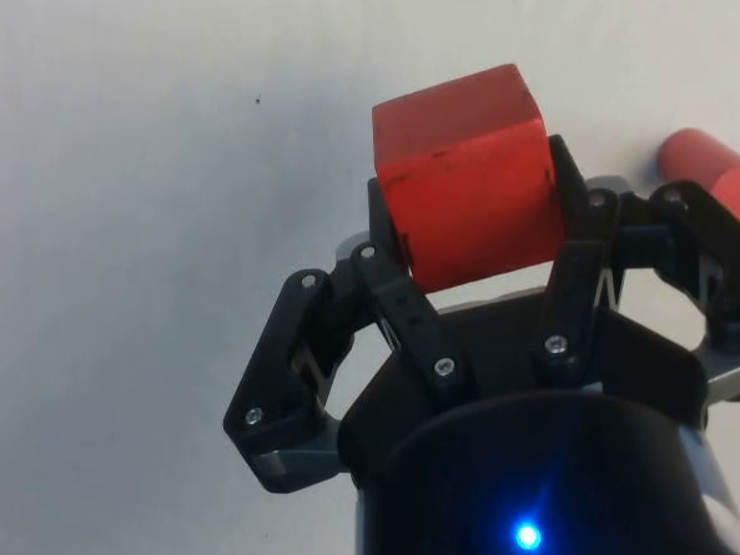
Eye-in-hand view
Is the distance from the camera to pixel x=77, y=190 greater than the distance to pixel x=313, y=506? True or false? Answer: False
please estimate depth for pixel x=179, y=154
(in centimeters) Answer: 38.5 cm
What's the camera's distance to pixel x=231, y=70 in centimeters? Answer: 36.8 cm
